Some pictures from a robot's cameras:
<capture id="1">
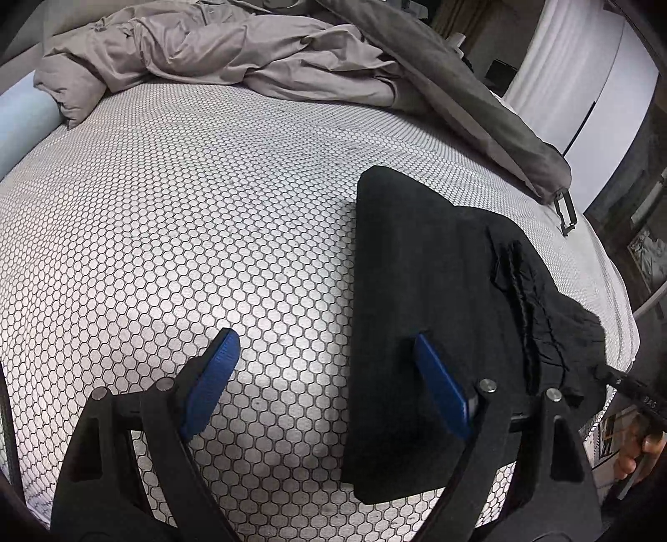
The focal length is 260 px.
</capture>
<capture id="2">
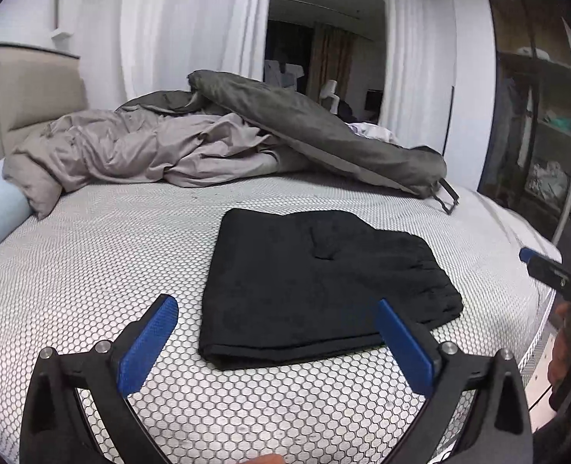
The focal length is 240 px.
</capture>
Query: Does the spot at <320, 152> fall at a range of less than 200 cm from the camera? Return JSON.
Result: {"result": true}
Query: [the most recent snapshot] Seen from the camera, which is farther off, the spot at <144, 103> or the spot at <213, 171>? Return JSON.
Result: {"result": "spot at <144, 103>"}
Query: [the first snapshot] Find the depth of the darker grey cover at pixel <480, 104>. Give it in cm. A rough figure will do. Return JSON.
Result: {"result_cm": 49}
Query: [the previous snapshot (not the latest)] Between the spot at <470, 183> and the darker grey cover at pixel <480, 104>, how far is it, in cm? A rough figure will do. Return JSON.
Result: {"result_cm": 22}
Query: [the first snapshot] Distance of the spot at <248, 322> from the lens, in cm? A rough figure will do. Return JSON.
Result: {"result_cm": 21}
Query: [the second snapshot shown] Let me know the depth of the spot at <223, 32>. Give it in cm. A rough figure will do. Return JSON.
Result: {"result_cm": 163}
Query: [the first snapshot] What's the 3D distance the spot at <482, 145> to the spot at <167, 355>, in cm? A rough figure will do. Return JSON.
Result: {"result_cm": 78}
